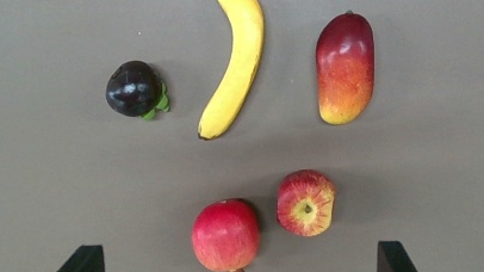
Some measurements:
If pixel rows were numbered from the bottom of the photo upward, which of the plain red round fruit near [225, 229] or the banana would sit on a lower-numbered row? -> The plain red round fruit.
If the apple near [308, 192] is dragged toward the plain red round fruit near [225, 229], which side of the apple trails, left or right? -> Right.
If a scanner bar swept this photo starting at its right side, which would it pass over sooner, the apple or the plain red round fruit near [225, 229]? -> The apple.
